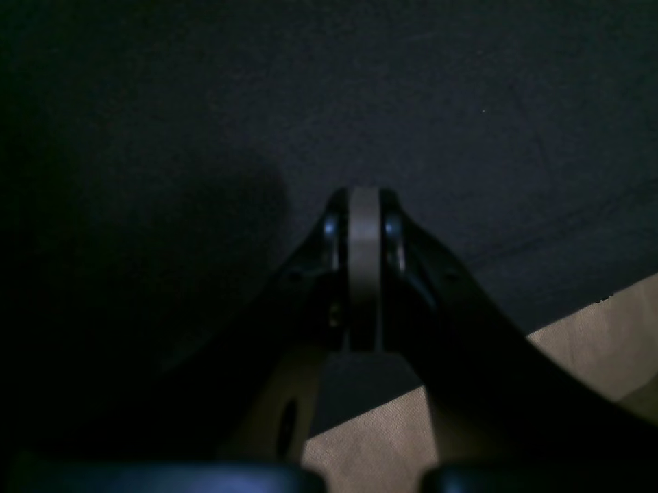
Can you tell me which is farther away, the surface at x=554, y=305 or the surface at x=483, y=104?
the surface at x=554, y=305

